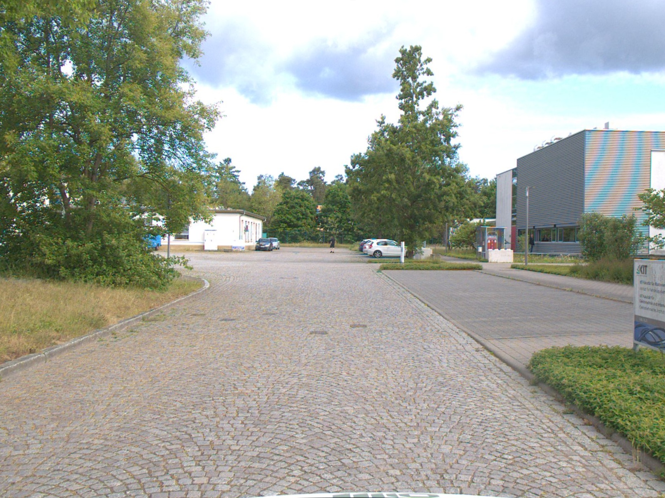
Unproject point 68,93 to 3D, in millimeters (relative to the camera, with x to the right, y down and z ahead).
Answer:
(-5376, -3020, 13799)

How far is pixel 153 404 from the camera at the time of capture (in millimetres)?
6526

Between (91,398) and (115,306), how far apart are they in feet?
22.0

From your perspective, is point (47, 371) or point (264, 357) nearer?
point (47, 371)

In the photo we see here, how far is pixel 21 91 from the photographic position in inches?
553

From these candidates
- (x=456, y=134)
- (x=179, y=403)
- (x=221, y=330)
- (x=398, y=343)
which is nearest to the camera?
(x=179, y=403)

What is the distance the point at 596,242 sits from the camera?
3355cm

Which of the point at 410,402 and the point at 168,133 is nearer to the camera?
the point at 410,402

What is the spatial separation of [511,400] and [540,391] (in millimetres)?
694

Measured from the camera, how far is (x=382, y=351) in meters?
9.79

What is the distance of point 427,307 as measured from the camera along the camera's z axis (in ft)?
53.2

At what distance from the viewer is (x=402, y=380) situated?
25.3ft

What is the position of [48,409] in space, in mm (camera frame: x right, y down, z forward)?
(-2659, 1430, 6354)

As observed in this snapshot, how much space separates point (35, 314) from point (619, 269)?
19.4 m

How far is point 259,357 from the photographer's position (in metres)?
9.10

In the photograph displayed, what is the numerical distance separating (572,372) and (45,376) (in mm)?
5959

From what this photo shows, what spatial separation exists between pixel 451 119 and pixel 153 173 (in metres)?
30.7

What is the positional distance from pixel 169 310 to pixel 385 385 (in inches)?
345

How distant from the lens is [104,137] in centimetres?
1427

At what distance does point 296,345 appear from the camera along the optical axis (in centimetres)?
1015

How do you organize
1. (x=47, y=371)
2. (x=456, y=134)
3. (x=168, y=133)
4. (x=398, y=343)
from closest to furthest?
(x=47, y=371)
(x=398, y=343)
(x=168, y=133)
(x=456, y=134)

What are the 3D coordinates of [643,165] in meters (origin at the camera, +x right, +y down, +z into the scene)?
(21.32, -5.46, 45.44)

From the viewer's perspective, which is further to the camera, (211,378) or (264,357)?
(264,357)
